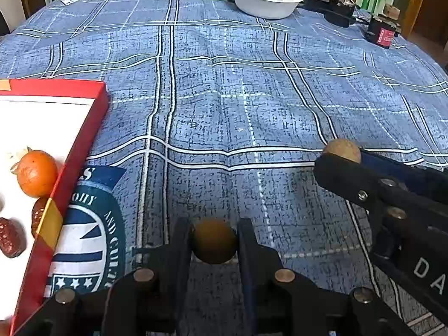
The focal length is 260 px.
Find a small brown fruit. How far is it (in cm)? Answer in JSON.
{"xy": [215, 243], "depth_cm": 11.1}
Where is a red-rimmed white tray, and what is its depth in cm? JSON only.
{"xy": [28, 112], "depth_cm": 20.9}
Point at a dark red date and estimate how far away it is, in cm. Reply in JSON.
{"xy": [7, 235], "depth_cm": 12.2}
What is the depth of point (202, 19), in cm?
37.4
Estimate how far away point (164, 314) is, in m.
0.069
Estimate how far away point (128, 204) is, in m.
0.148
